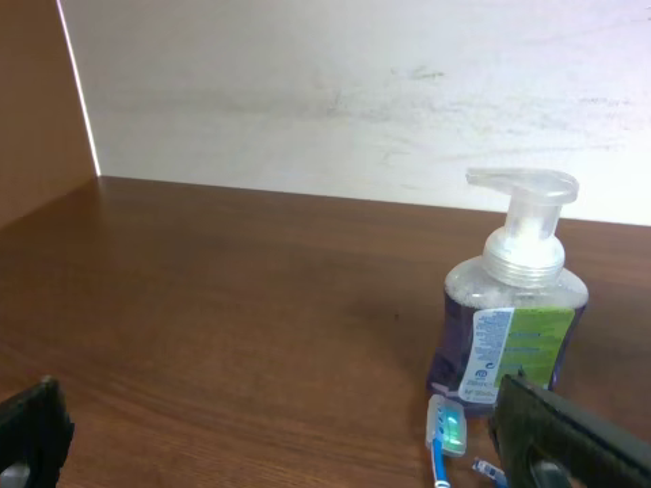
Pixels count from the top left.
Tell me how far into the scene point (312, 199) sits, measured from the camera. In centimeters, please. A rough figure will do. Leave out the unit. 64
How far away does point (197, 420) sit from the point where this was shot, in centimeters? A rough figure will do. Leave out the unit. 30
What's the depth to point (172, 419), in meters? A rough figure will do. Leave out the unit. 0.30
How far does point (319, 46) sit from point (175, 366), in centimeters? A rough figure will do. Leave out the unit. 43
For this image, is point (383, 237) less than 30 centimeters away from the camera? no
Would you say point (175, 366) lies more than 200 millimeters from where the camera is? yes
